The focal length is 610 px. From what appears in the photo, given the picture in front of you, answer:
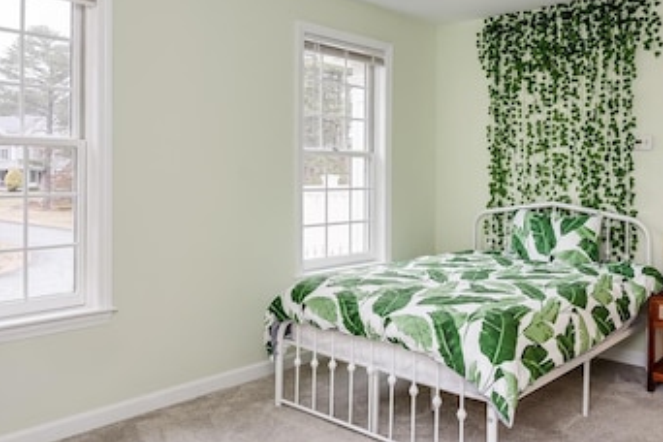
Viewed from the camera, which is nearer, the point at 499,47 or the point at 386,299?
the point at 386,299

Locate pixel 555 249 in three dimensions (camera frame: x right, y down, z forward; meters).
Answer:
(1.53, 0.19, 4.03)

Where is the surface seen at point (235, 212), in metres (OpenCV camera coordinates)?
(-0.57, -0.06, 3.83)

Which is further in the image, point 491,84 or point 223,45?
point 491,84

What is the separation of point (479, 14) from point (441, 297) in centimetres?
274

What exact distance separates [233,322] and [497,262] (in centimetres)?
174

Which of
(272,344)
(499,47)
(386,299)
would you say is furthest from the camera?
(499,47)

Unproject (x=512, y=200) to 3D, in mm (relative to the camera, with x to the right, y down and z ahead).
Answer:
(1437, -162, 4672)

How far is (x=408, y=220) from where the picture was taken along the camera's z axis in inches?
196

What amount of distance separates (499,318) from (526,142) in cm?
238

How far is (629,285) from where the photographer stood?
3.51m

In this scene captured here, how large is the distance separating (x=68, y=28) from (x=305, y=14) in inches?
59.9

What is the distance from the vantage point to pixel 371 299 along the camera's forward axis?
119 inches

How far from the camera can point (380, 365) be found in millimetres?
3023

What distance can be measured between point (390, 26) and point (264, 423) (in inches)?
120

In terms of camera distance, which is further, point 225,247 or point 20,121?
point 225,247

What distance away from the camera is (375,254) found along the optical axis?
15.8 feet

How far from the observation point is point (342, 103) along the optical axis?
450 cm

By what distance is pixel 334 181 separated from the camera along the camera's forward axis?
177 inches

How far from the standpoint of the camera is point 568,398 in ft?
11.5

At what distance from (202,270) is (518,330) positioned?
1929 mm

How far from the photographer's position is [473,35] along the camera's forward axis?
4.90 meters

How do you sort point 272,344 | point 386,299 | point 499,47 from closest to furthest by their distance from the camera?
1. point 386,299
2. point 272,344
3. point 499,47
